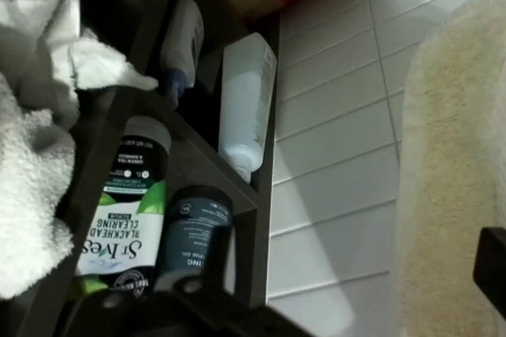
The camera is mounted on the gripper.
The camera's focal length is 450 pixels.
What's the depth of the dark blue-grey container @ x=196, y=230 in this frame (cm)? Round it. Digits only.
43
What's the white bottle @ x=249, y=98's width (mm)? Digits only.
60
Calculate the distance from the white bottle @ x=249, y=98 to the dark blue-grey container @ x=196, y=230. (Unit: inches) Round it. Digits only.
8
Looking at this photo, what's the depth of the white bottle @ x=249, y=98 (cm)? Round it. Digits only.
54
